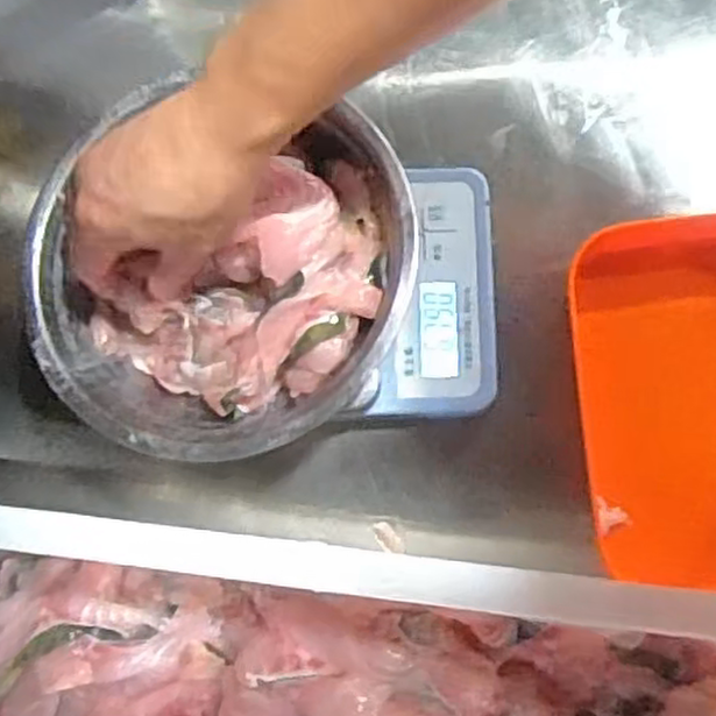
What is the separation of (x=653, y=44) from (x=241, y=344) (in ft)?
1.12

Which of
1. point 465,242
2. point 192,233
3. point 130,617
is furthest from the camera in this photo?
point 465,242

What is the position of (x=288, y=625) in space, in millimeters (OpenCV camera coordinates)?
(-36, 143, 450)

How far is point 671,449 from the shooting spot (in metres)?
0.48

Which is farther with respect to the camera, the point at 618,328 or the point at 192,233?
the point at 618,328

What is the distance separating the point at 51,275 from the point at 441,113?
0.887 ft

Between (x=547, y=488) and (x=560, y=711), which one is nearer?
(x=560, y=711)

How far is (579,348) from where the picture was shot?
1.661 ft

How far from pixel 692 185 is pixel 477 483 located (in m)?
0.31

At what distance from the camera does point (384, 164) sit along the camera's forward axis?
0.46m

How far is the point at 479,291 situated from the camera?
517mm

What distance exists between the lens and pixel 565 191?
1.837ft

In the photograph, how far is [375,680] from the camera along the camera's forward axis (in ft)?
1.46

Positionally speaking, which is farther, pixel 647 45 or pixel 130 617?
pixel 647 45

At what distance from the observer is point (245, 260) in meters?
0.47

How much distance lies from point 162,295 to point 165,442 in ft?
0.27

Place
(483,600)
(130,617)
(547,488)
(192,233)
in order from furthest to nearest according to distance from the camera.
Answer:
(547,488) > (130,617) > (192,233) > (483,600)

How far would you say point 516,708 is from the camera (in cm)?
45.0

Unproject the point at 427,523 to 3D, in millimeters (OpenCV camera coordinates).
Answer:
(60, 139, 695)

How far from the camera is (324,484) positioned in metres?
0.70

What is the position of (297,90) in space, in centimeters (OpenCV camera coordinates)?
(-2.6, -11.7, 36.0)

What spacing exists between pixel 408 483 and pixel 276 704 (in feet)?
0.94

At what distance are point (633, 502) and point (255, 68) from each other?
12.61 inches
